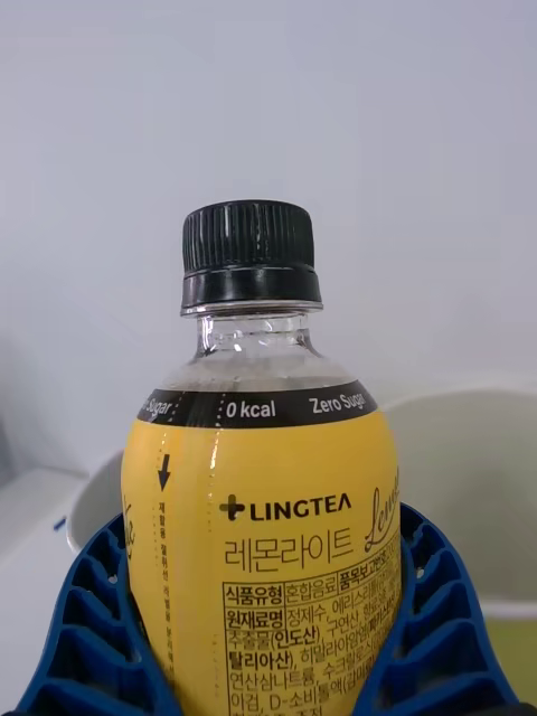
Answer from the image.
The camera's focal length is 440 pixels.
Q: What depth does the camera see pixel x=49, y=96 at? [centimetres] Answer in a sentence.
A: Seen from the camera, pixel x=49, y=96 lies at a depth of 45.4 cm.
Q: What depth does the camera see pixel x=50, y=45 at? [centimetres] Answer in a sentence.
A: Seen from the camera, pixel x=50, y=45 lies at a depth of 43.2 cm.
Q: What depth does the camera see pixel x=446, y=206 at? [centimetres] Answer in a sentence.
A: Seen from the camera, pixel x=446, y=206 lies at a depth of 33.2 cm.
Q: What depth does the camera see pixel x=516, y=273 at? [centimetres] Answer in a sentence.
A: Seen from the camera, pixel x=516, y=273 lies at a depth of 32.2 cm.
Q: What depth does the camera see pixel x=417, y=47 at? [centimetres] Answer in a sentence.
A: Seen from the camera, pixel x=417, y=47 lies at a depth of 31.0 cm.
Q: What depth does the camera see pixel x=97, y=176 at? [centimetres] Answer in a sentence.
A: Seen from the camera, pixel x=97, y=176 lies at a depth of 46.7 cm.
